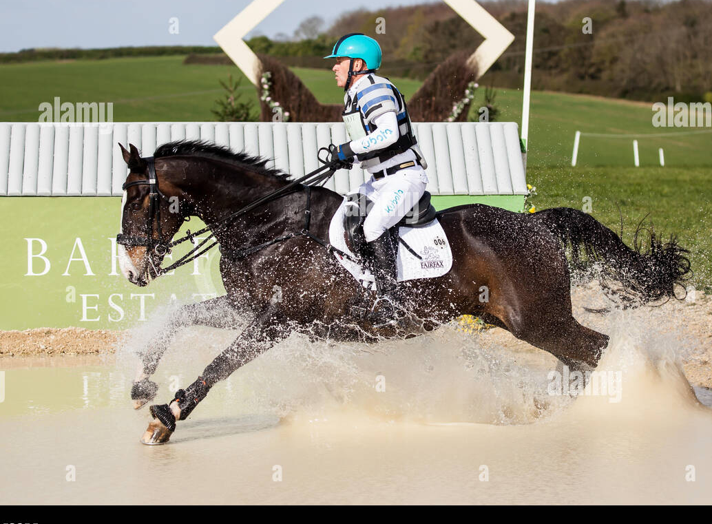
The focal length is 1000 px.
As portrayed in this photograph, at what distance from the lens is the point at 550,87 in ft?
135

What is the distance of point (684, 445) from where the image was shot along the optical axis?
567 cm

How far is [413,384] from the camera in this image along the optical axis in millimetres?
6616

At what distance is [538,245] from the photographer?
244 inches

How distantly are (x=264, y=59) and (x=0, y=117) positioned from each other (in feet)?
66.6

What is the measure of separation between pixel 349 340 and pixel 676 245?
100 inches

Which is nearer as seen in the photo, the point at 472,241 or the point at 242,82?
the point at 472,241

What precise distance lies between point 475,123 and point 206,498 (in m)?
5.77

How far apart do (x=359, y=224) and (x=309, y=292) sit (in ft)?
1.61

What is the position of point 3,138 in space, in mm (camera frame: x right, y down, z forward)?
(-3221, -1128, 9178)

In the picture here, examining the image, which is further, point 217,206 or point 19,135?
point 19,135

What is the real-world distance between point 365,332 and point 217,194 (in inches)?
46.5

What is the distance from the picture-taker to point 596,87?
41.1m

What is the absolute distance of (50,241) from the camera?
8.99m

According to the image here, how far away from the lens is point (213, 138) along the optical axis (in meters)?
9.29

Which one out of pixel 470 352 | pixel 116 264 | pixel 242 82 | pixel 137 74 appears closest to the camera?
pixel 470 352

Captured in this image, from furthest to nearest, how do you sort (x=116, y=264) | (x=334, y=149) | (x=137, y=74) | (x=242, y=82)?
(x=137, y=74) > (x=242, y=82) > (x=116, y=264) > (x=334, y=149)

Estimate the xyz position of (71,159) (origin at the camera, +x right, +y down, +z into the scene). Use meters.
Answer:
(-2.59, -0.94, 9.13)

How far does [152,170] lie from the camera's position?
5.63 metres

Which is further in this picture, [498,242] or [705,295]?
[705,295]

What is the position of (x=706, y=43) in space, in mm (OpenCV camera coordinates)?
(13761, -8577, 38649)

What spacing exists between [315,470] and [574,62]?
130ft

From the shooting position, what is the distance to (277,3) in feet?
36.7
